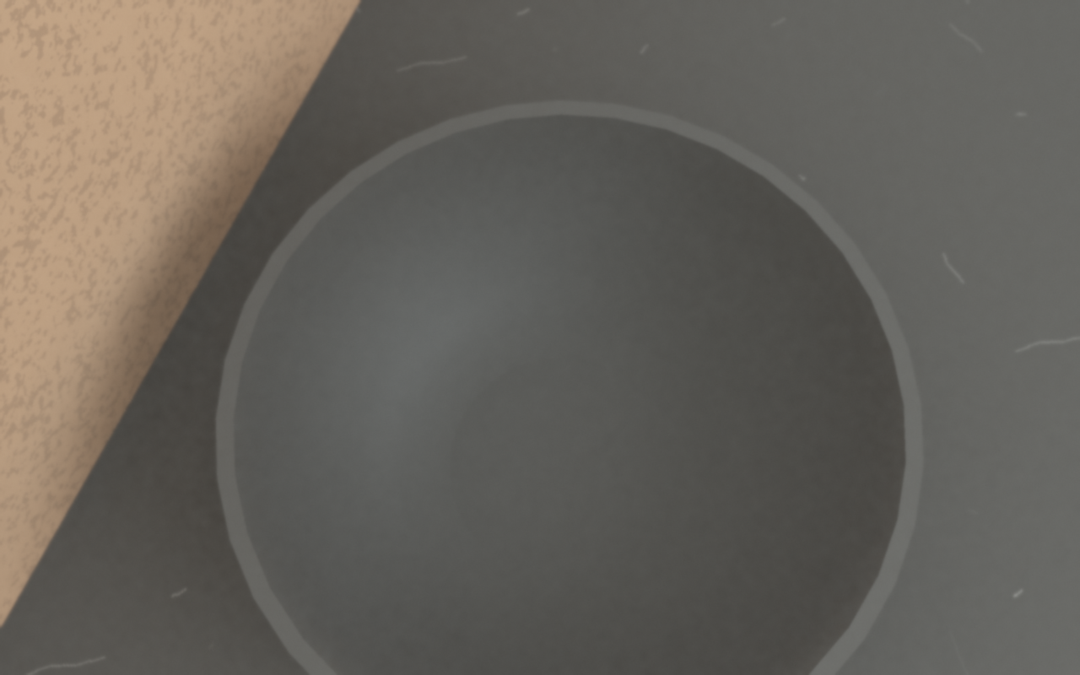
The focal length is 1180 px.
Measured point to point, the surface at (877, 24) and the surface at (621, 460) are 12 cm apart.
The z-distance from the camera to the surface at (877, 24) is 28 cm.
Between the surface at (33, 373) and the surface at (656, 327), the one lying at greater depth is the surface at (656, 327).
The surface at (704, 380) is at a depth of 25 cm.
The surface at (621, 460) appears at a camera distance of 24 cm.
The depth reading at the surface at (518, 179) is 24 cm.
